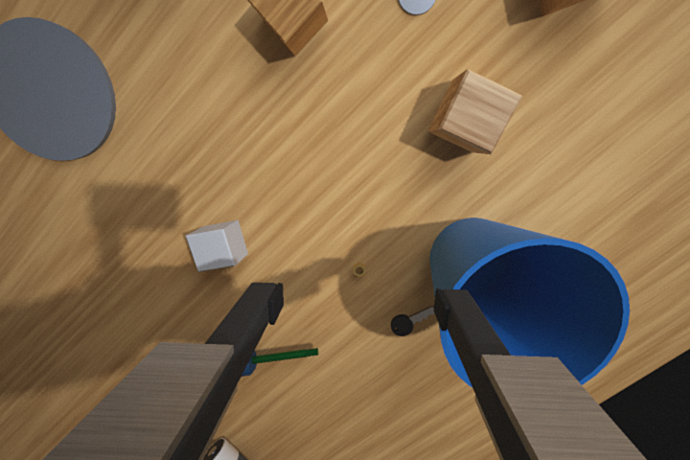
(1) Distance of the cube at pixel 474,112 from the lens? No need to be exact.
Solution: 19 cm
(2) sideways + vertical offset from gripper axis to the cube at pixel 474,112
No need to be exact.
Solution: Right by 7 cm; up by 8 cm
(3) Estimate the left/right move needed to align the gripper with the cup at pixel 534,293. No need to be exact.
Solution: Right by 12 cm
